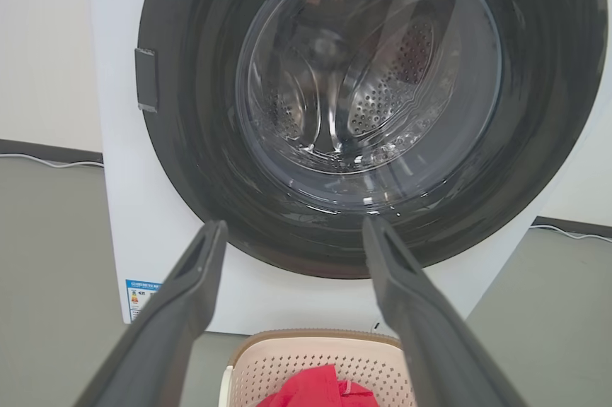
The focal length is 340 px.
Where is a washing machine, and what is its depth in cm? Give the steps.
Pixel: (352, 75)
Edges: (102, 133), (586, 133)
Apparent span = 586 − 102 = 484 px
Physical span ≈ 54.9 cm
Depth = focal length × physical span ÷ apparent span = 340 × 54.9 ÷ 484 = 38.6 cm
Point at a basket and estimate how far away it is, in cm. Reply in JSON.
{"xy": [276, 352], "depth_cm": 48.6}
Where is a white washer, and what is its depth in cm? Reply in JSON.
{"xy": [274, 298], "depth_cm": 54.9}
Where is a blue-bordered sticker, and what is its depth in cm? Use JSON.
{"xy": [135, 289], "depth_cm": 53.3}
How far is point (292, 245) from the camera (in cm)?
45.3
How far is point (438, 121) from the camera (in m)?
0.42
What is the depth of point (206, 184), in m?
0.41
